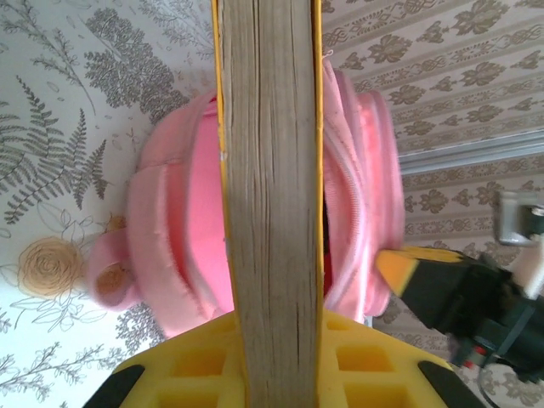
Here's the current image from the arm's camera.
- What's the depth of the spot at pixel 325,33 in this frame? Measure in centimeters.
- Somewhere near 54.0 cm.
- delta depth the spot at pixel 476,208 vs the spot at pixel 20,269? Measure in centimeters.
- The gap is 60.3 cm.
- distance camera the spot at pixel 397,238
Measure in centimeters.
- Looks like 29.4 cm.
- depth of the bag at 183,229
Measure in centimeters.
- 22.5 cm or so.
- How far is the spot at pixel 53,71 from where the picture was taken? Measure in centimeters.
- Approximately 24.2 cm.
